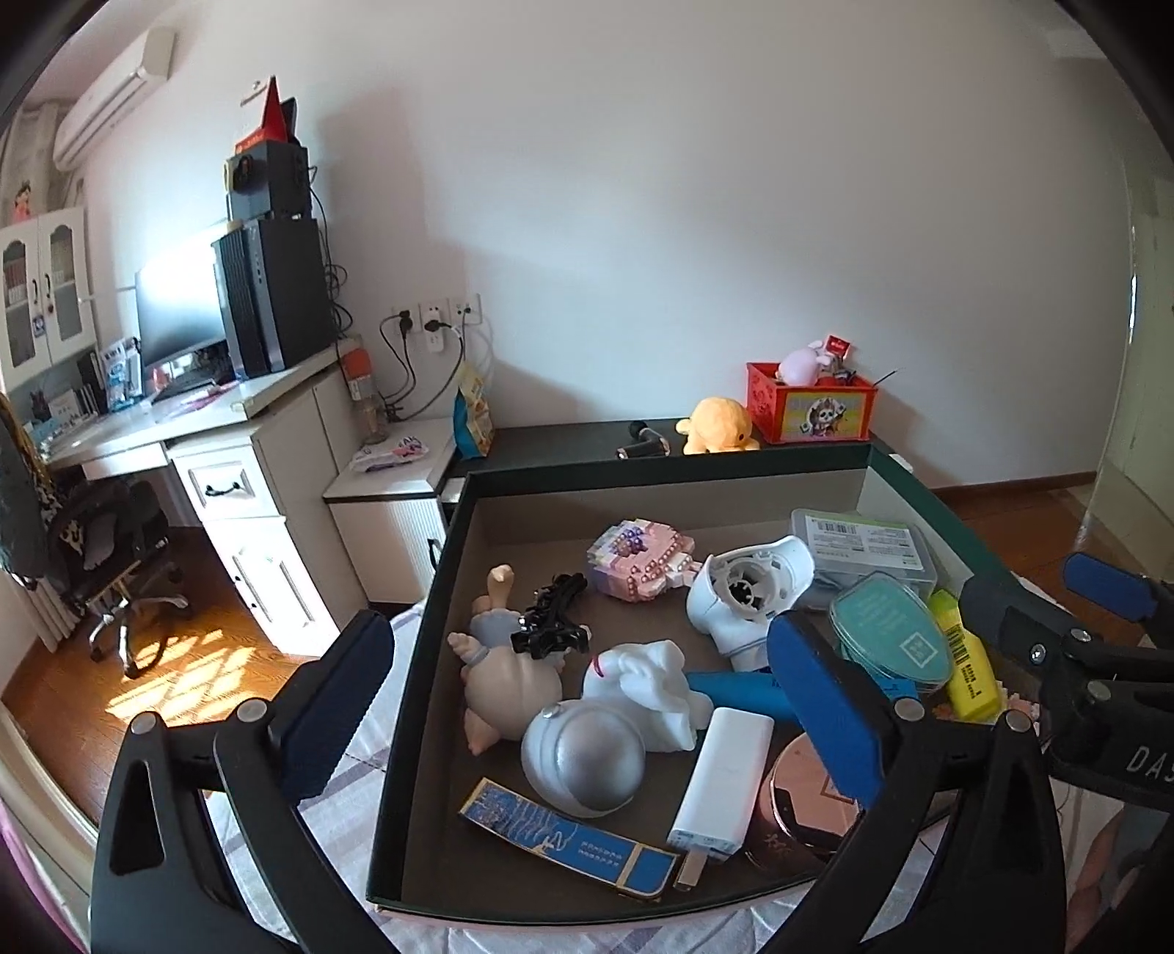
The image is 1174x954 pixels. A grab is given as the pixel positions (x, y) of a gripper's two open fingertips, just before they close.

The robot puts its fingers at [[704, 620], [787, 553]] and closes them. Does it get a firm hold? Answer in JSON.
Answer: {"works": true}

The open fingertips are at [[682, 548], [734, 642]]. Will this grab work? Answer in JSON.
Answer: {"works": true}

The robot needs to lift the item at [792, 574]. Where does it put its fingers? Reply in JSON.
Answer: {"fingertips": [[731, 545], [755, 587]]}

